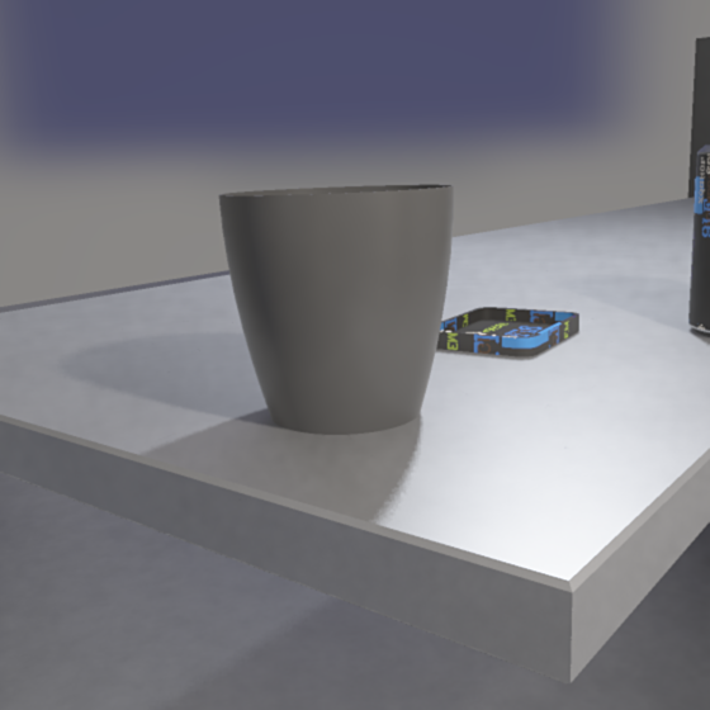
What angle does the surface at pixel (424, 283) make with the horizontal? 83°.
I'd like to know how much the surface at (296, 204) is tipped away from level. 88°.
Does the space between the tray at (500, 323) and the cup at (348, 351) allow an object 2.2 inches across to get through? Yes.
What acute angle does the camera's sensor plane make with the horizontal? 77°.
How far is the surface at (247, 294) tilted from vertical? 8°.
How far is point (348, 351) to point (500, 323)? 9.5 inches.
